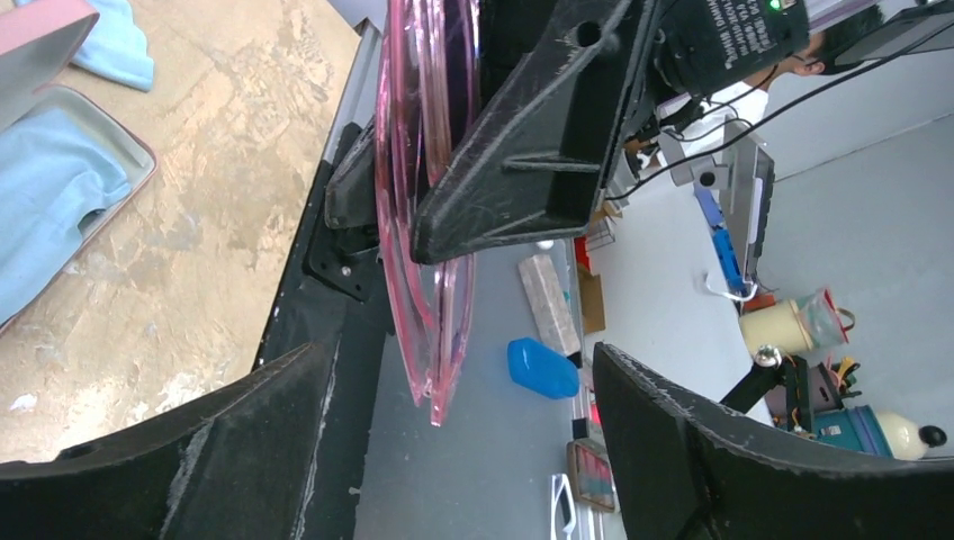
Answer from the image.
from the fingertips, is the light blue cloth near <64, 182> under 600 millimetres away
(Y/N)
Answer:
Y
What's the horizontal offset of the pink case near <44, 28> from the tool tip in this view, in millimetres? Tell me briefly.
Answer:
About 199 millimetres left.
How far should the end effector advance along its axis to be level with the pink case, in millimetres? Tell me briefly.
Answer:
157 millimetres ahead.
